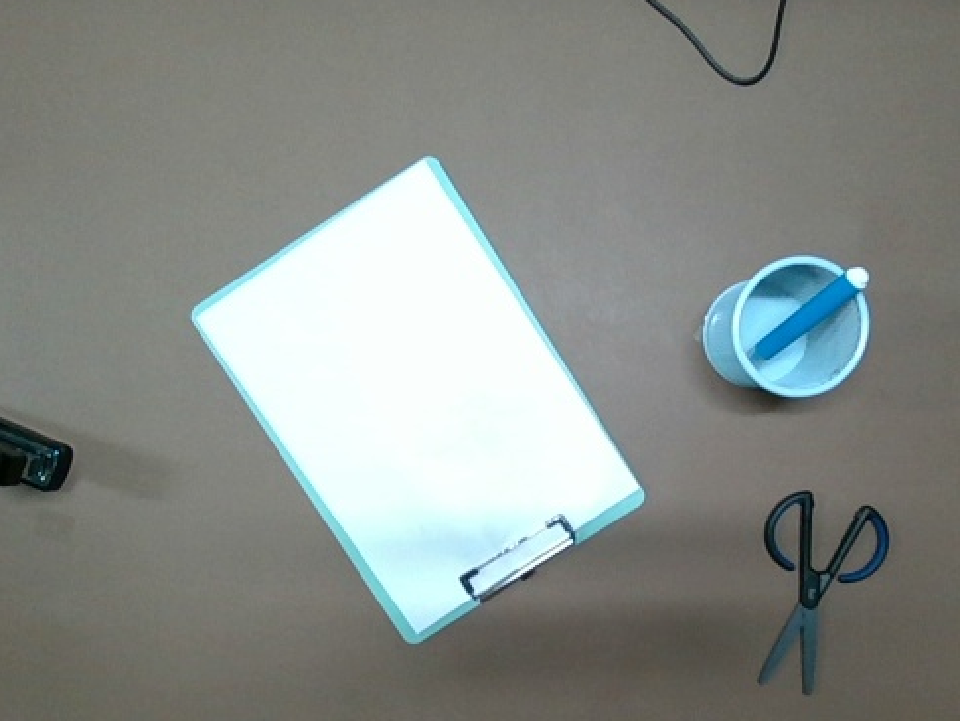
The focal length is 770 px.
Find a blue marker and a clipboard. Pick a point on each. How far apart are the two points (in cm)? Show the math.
Blue marker: pixel (850, 281), depth ~ 47.0 cm
Clipboard: pixel (384, 348), depth ~ 58.3 cm
Offset in the image plane ~ 31.3 cm
Depth offset = 58.3 - 47.0 = 11.3 cm
Straight-line distance = sqrt(offset in the image plane**2 + depth offset**2) = sqrt(31.3**2 + 11.3**2) = 33.3 cm
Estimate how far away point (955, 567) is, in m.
0.604
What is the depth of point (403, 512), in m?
0.594
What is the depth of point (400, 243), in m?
0.576
